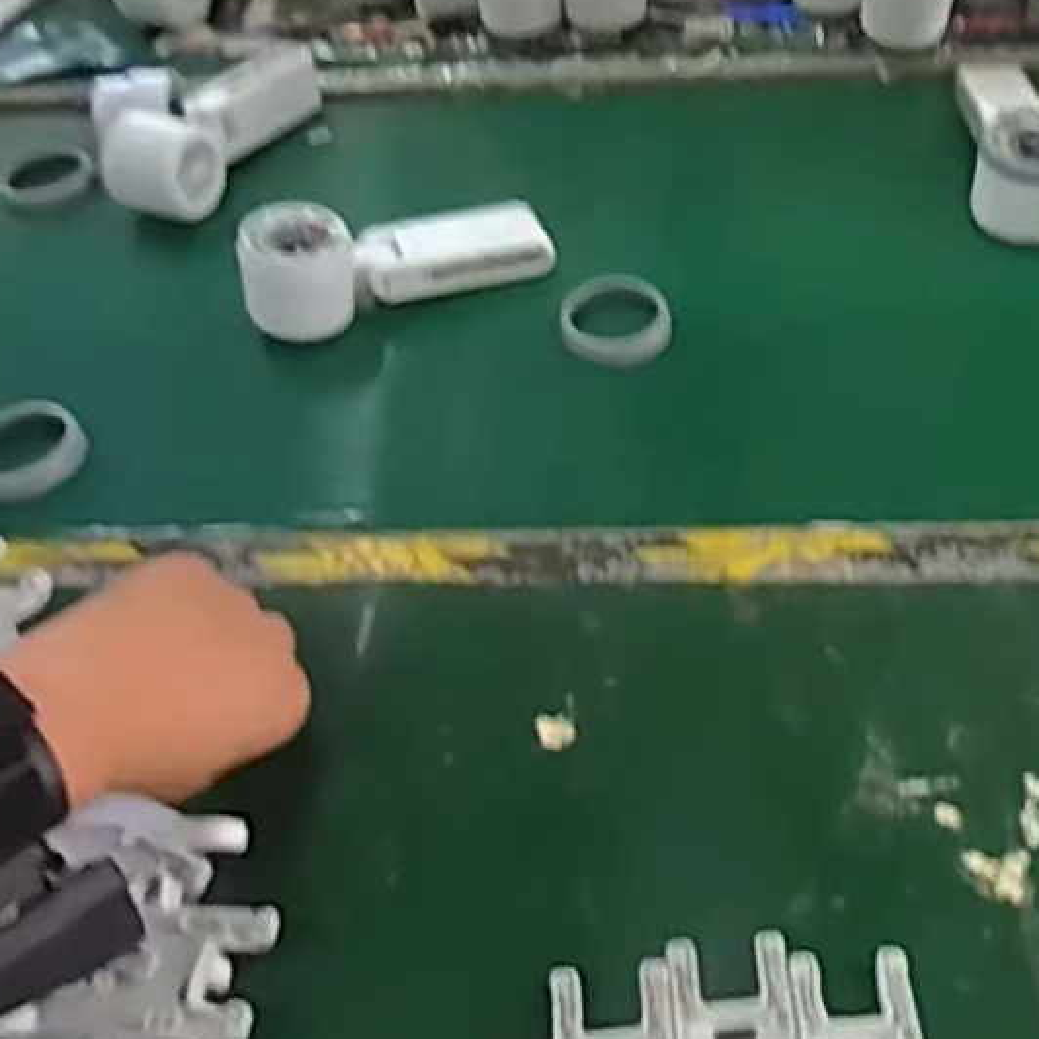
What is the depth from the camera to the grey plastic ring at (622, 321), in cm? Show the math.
Edges: (558, 321), (673, 321)
Real span across the view ≈ 6.2 cm
Apparent span = 673 - 558 = 115 px
Focal length ≈ 1180 px
Distance = focal length · real span / apparent span = 1180 · 6.2 / 115 = 63.6 cm
